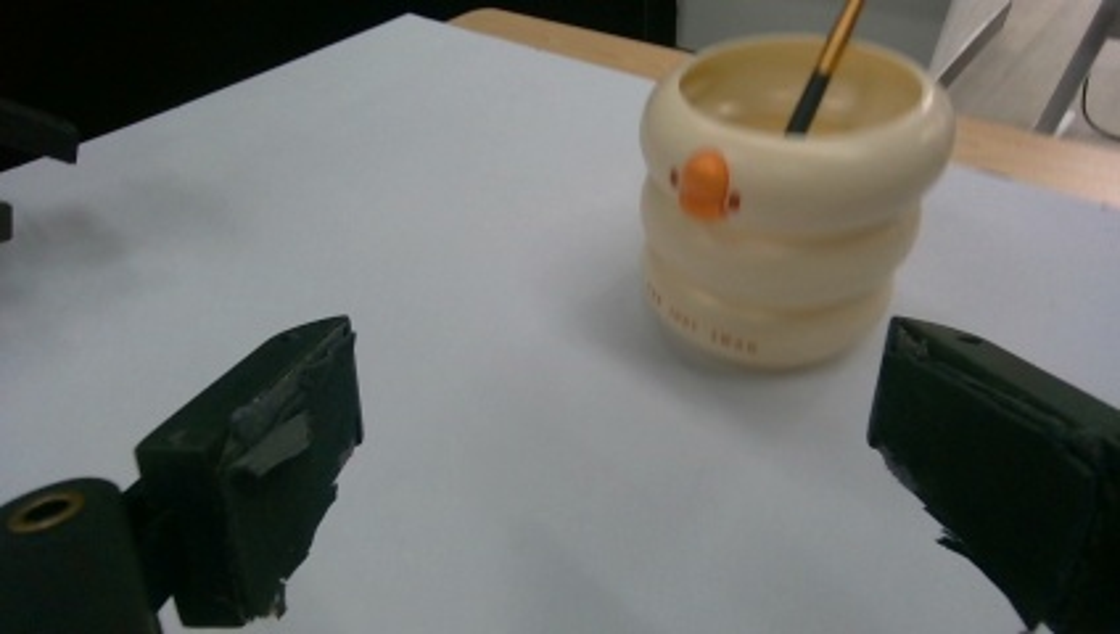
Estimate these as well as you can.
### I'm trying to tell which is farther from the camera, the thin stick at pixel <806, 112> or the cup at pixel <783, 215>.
thin stick

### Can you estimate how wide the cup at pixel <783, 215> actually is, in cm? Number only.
9.1

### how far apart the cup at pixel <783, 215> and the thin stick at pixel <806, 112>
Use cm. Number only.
6.4

